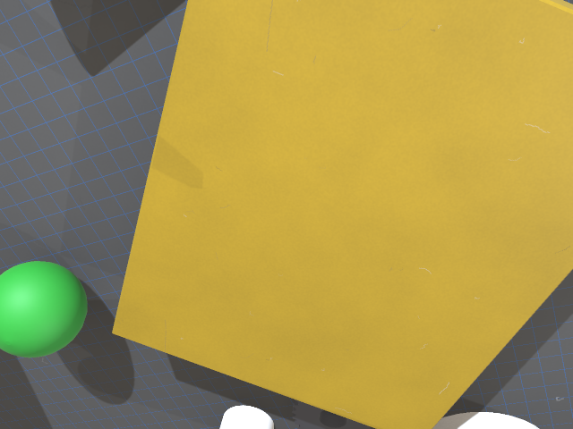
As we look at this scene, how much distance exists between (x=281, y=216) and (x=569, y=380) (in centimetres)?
15.3

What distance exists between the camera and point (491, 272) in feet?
0.526

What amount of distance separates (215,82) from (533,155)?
0.290 ft

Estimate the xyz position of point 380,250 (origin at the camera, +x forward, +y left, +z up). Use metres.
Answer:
(0.162, -0.030, -0.011)

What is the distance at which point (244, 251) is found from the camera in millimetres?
171

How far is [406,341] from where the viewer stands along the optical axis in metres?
0.181

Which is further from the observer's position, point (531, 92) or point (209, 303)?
point (209, 303)

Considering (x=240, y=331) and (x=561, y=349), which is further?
(x=561, y=349)

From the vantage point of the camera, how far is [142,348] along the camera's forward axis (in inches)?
9.85

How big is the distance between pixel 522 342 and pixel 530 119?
0.116 metres

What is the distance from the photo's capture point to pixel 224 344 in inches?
7.69

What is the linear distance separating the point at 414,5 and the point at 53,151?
0.472 feet

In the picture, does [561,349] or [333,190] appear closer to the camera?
[333,190]

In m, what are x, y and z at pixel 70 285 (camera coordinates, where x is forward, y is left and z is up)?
(0.212, 0.089, -0.029)

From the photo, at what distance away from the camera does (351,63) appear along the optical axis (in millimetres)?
133

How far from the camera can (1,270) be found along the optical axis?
0.776 ft

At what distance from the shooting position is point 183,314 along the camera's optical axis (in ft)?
0.623
